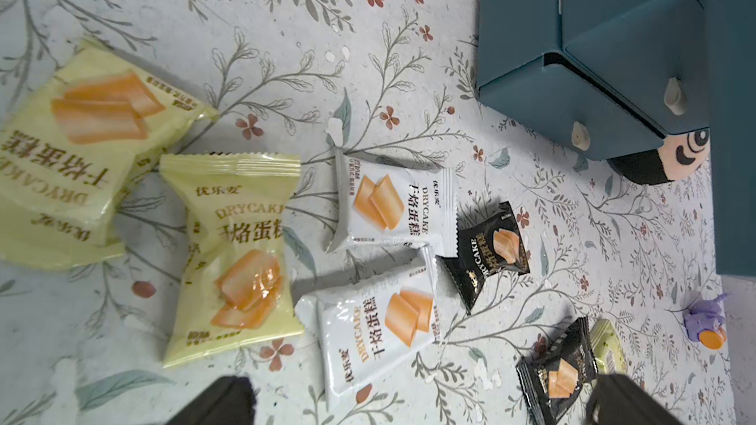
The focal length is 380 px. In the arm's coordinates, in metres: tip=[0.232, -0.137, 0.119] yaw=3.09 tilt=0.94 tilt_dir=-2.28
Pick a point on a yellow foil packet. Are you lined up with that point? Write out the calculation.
Yellow foil packet: pixel (232, 261)
Spot straight below the gripper: (280, 338)
Gap right in the image ~ -0.031 m
Gap up in the image ~ 0.032 m
Image right, in the arm's axes = (cos(yaw), sin(yaw)) = (cos(3.09), sin(3.09)) = (-0.999, 0.052)
Image up, in the arm's axes = (-sin(yaw), cos(yaw)) = (-0.052, -0.999)
Move = gap right * image right + gap up * image up = -0.031 * (-0.999, 0.052) + 0.032 * (-0.052, -0.999) = (0.029, -0.034) m
Target = tip + move = (0.232, -0.137) + (0.029, -0.034) = (0.261, -0.171) m
Distance to move = sqrt(0.029**2 + (-0.034)**2) = 0.045 m
Lined up (within 0.02 m)? 0.045 >= 0.02, so no
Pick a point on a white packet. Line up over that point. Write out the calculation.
White packet: pixel (381, 326)
Spot straight below the gripper: (280, 338)
Gap right in the image ~ 0.047 m
Gap up in the image ~ 0.002 m
Image right, in the arm's axes = (cos(yaw), sin(yaw)) = (cos(3.09), sin(3.09)) = (-0.999, 0.052)
Image up, in the arm's axes = (-sin(yaw), cos(yaw)) = (-0.052, -0.999)
Move = gap right * image right + gap up * image up = 0.047 * (-0.999, 0.052) + 0.002 * (-0.052, -0.999) = (-0.047, 0.000) m
Target = tip + move = (0.232, -0.137) + (-0.047, 0.000) = (0.185, -0.137) m
Distance to move = sqrt((-0.047)**2 + 0.000**2) = 0.047 m
Lined up before the move (within 0.02 m)? 0.047 >= 0.02, so no
